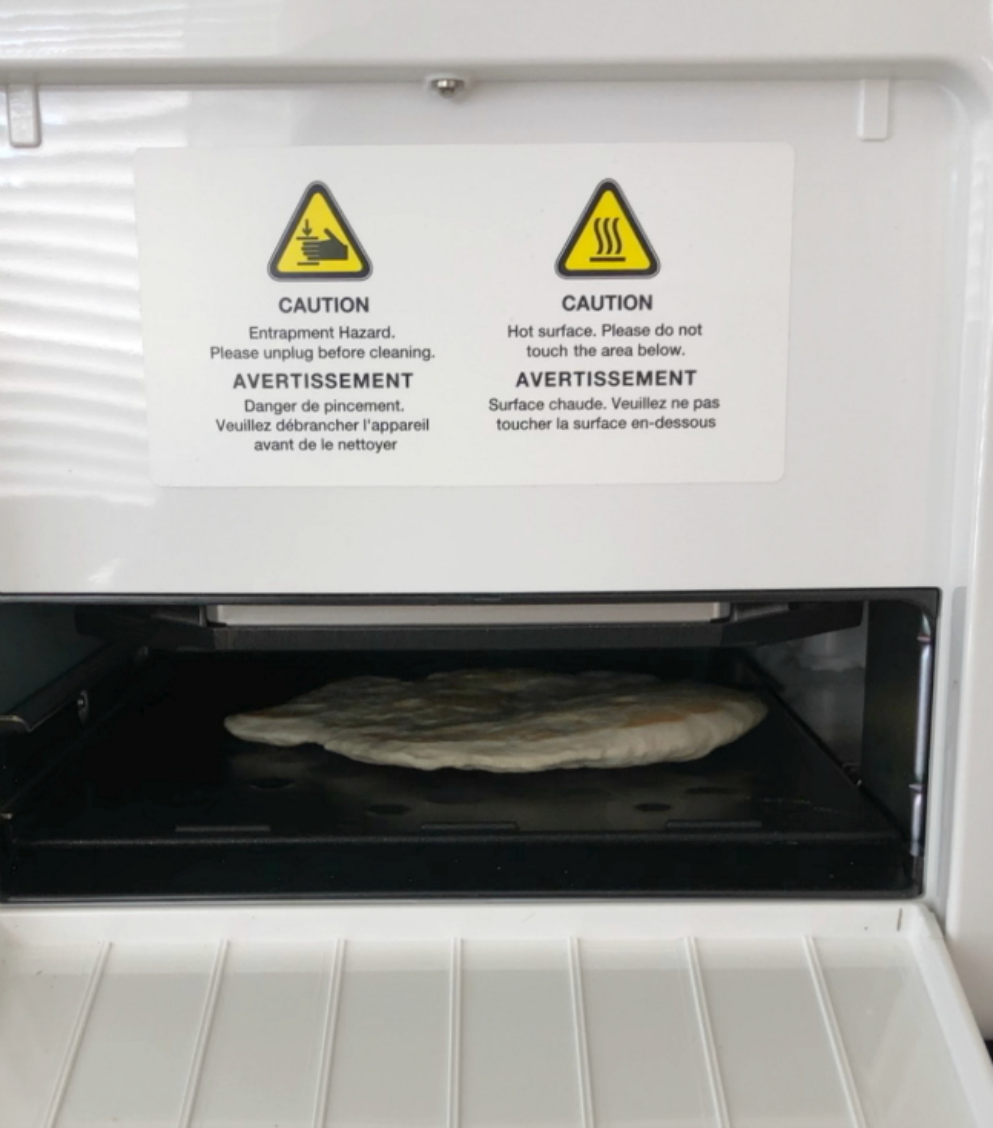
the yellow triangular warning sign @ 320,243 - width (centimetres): 2.1
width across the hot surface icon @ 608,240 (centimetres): 2.2
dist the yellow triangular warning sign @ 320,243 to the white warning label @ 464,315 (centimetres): 3.7
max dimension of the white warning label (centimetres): 15.0
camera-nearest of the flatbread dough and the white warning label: white warning label
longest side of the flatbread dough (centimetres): 16.8
